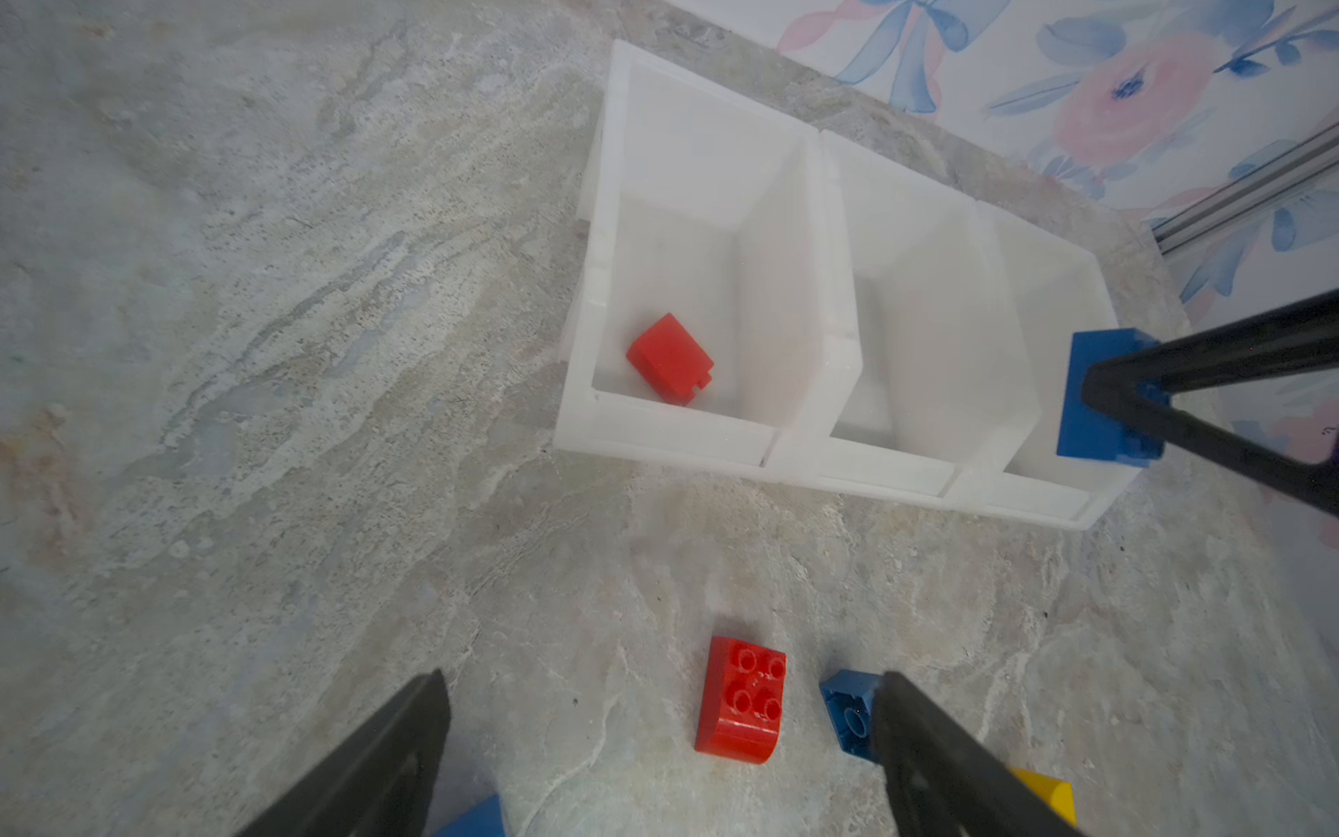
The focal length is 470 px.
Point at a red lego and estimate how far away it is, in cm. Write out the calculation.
Pixel: (746, 669)
Edges: (703, 694), (781, 707)
Size in the image = √((781 − 703)² + (707 − 694)²) = 79 px
Actual size ≈ 3.6 cm
Distance = focal length × actual size ÷ size in the image = 470 × 3.6 ÷ 79 = 21.4 cm
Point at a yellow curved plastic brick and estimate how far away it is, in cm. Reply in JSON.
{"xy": [1062, 792], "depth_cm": 24.6}
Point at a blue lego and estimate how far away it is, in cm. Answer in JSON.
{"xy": [848, 690], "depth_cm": 23.4}
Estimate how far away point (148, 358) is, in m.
0.190
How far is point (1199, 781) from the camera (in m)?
0.328
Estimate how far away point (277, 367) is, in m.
0.205
